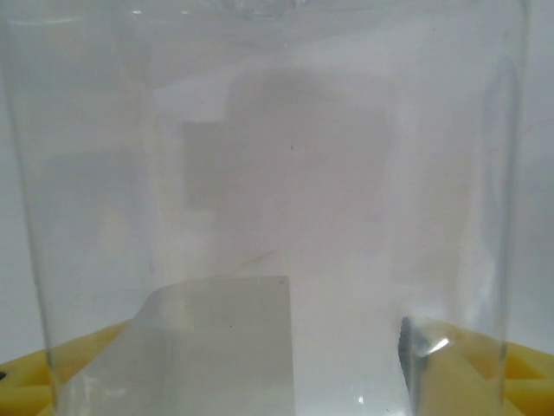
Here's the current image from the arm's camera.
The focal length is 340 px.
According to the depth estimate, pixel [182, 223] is 22.6 cm from the camera.
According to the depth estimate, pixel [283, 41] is 24.7 cm from the camera.
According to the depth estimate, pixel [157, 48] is 22.9 cm from the camera.
